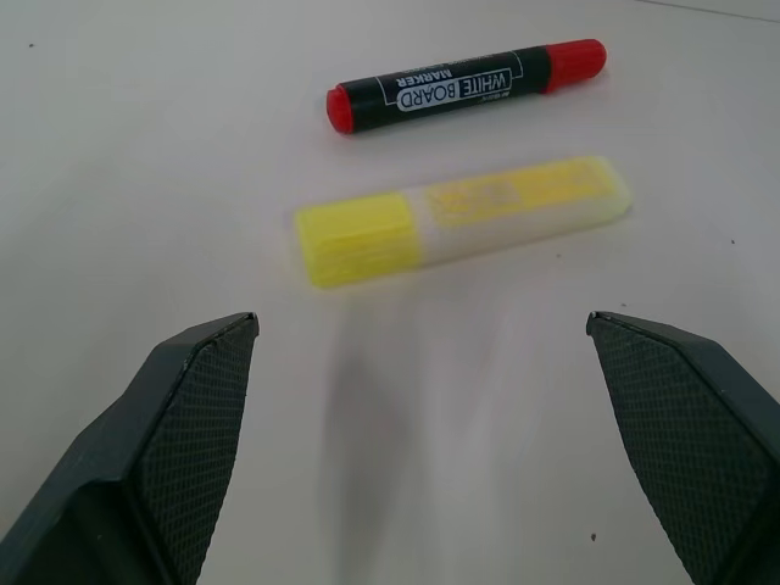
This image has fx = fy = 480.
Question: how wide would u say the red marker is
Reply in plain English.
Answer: Best guess: 0.6 inches.

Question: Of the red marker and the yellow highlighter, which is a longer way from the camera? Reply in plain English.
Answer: The red marker is more distant.

